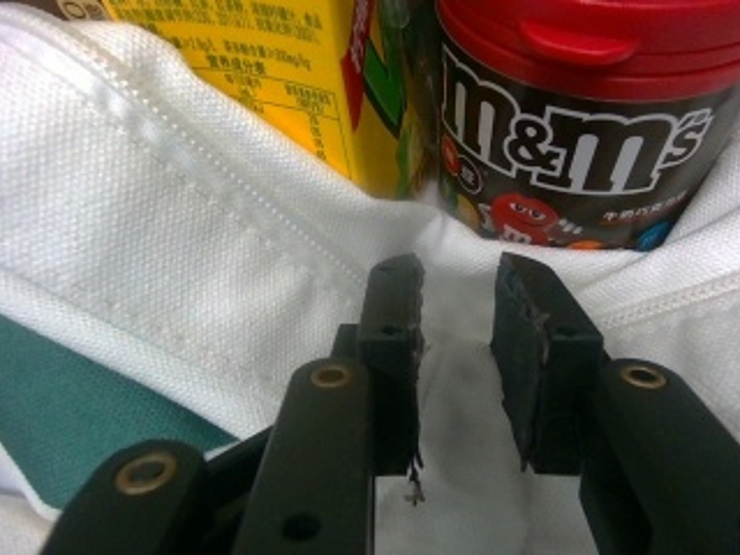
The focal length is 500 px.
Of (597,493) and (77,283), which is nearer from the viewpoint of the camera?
(597,493)

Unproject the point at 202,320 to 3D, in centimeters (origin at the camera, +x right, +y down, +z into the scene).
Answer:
(-3.1, 0.8, 9.5)

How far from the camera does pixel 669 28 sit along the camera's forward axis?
2.69 inches

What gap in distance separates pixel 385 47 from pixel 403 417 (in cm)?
6.4

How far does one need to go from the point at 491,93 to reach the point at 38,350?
9.8cm

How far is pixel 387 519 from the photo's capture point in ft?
0.294

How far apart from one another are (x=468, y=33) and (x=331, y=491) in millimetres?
76

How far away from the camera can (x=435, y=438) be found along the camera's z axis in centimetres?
9.6

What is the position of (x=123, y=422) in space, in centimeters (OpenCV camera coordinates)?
(-4.4, 2.6, 9.3)

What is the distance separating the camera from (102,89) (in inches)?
3.24

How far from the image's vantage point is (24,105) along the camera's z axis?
0.265 ft

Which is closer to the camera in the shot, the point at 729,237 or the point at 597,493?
the point at 597,493

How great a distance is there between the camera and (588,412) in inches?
2.56

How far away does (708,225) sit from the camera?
0.103 metres

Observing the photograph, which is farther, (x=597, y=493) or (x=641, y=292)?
(x=641, y=292)

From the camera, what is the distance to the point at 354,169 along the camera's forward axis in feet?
0.322

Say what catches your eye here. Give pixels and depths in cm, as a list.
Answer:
- white bag (149, 232): 9.0 cm
- tub (588, 128): 8.4 cm
- yellow carton (264, 58): 8.4 cm

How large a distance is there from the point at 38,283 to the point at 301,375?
0.050 m
